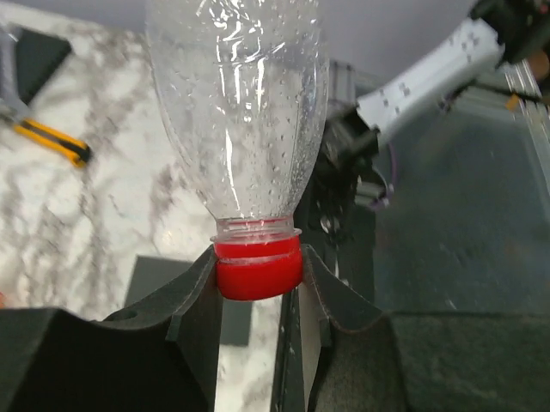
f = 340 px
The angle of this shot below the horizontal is 59°.
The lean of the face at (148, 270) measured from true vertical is 89°.
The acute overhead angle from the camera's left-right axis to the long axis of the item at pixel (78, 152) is 27°.
